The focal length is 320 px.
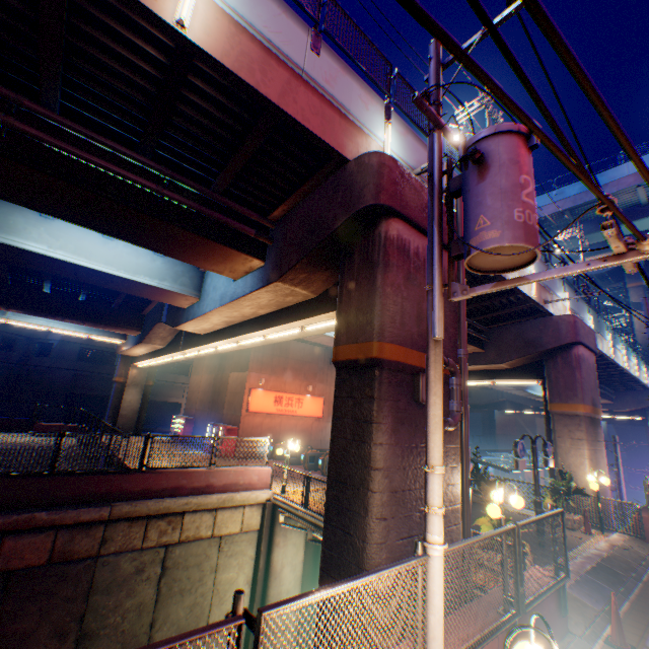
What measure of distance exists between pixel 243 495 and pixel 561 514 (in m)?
10.8

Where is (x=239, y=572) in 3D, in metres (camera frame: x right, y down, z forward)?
(-3.33, 9.74, 12.75)

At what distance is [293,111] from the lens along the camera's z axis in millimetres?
6574

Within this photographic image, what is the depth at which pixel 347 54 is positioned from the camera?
7742 millimetres

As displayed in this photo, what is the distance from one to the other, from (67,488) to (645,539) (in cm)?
2017

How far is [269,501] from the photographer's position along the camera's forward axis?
13.6 metres

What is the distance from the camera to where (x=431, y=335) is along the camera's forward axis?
4.23m

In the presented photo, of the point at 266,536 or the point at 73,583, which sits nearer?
the point at 73,583

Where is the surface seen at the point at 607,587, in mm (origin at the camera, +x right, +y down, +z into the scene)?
(7097, 6589, 8125)

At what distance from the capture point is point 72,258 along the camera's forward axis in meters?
11.1

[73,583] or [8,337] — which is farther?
[8,337]

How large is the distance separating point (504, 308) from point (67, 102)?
17.3 meters

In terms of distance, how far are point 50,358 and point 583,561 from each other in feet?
150

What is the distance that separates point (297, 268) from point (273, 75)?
4006mm

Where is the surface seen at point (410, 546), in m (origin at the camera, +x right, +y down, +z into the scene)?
(1.57, 4.05, 5.93)

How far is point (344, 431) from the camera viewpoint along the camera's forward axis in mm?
6512

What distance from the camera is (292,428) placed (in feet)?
80.9

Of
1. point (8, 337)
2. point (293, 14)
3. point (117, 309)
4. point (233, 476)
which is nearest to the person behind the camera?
point (293, 14)

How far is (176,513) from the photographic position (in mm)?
11594

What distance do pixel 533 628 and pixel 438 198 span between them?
449 centimetres

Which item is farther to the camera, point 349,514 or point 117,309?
point 117,309

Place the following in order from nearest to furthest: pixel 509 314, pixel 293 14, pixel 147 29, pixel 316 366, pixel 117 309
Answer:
1. pixel 147 29
2. pixel 293 14
3. pixel 509 314
4. pixel 117 309
5. pixel 316 366

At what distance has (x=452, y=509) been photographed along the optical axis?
22.8 feet
